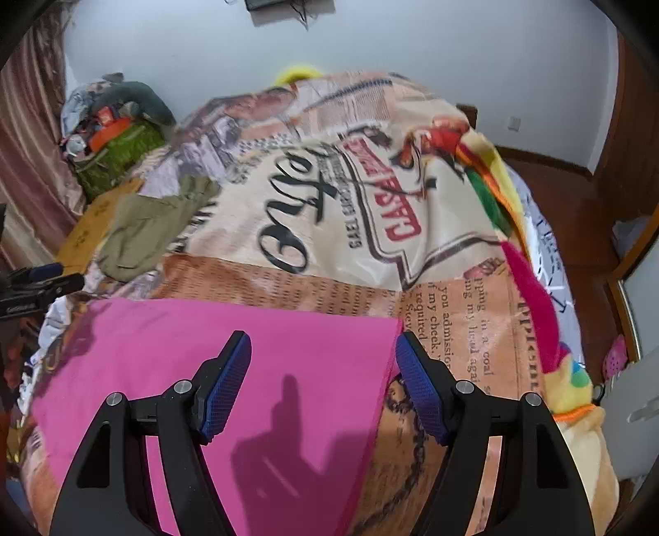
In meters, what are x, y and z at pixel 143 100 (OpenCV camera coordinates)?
(-1.076, -1.044, 0.968)

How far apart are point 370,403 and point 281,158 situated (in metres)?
0.317

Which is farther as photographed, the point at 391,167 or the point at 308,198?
the point at 391,167

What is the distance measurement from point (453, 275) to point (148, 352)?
0.268 meters

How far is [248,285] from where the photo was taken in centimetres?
24.2

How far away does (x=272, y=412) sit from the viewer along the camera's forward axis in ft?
0.481

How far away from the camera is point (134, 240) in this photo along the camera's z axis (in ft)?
1.222

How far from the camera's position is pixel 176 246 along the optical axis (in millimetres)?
266

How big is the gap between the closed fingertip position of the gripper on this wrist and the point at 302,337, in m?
0.065

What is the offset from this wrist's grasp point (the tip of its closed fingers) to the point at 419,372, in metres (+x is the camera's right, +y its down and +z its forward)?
(0.035, 0.000, -0.045)

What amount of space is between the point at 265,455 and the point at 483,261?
222 mm

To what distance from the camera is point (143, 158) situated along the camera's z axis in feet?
2.753

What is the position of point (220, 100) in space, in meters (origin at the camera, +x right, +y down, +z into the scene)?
(-0.304, -0.514, 0.583)

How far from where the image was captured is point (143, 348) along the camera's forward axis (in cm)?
17.3

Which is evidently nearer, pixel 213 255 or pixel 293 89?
pixel 213 255

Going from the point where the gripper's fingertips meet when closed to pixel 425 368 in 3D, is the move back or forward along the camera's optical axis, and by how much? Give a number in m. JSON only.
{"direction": "back", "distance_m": 0.046}

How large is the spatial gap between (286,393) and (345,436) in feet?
0.161

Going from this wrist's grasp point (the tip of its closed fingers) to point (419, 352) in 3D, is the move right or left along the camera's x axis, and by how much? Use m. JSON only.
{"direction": "right", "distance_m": 0.037}

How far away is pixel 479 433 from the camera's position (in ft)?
0.166

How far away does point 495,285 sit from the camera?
0.590 ft

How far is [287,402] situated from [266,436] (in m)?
0.027

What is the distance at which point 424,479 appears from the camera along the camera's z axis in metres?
0.124

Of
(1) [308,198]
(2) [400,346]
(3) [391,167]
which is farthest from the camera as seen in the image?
(3) [391,167]

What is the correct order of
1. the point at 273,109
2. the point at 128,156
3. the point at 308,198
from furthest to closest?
the point at 128,156, the point at 273,109, the point at 308,198

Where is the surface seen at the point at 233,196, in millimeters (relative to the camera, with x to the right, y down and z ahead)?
(-110, -95, 291)

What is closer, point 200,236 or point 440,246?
point 440,246

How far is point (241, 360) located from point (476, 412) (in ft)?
0.298
